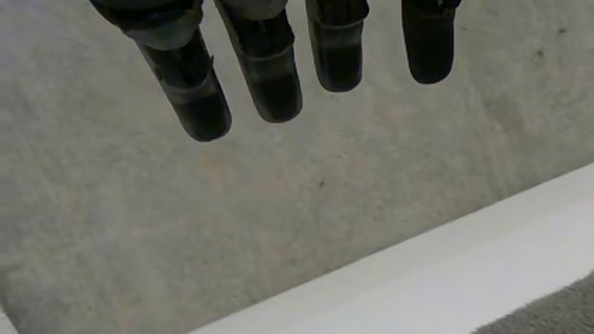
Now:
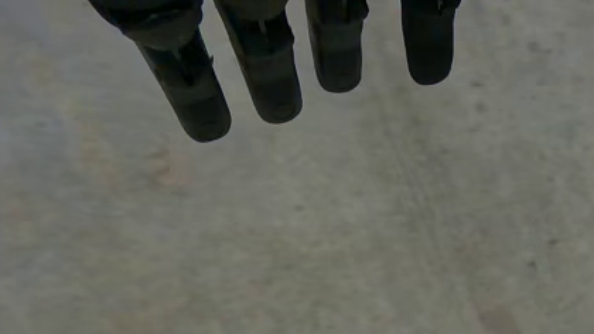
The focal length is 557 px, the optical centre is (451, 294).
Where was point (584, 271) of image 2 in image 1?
[591, 65]
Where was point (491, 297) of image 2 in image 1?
[496, 84]
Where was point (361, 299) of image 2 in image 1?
[367, 73]
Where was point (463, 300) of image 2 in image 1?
[468, 84]
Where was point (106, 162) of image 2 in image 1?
out of view
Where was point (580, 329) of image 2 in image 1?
[582, 125]
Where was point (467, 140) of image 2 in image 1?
out of view
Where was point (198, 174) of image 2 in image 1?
out of view
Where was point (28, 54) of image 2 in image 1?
out of view
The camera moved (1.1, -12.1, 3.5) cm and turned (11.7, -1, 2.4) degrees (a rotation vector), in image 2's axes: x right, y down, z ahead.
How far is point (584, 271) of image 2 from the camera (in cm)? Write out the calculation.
In image 1: (591, 65)
Lens distortion: small
With the camera's turn undone = (591, 65) rotated by (-11.7, 1, -2.4) degrees = (586, 183)
Disparity in y = 183 - 271 = -88 px
Pixels from centre = 183 - 294 = -111 px
Depth = (focal length × move down - pixels from centre × move ahead) / disparity = (557 × (-12.1) - (-111) × 3.5) / (-88) = (-6739.7 - (-388.5)) / (-88) = -6351.2 / (-88) = 72.2 cm
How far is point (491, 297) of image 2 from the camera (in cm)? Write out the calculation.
In image 1: (496, 84)
Lens distortion: small
With the camera's turn undone = (496, 84) rotated by (-11.7, 1, -2.4) degrees = (497, 204)
Disparity in y = 204 - 297 = -93 px
Pixels from centre = 204 - 294 = -90 px
Depth = (focal length × move down - pixels from centre × move ahead) / disparity = (557 × (-12.1) - (-90) × 3.5) / (-93) = (-6739.7 - (-315)) / (-93) = -6424.7 / (-93) = 69.1 cm
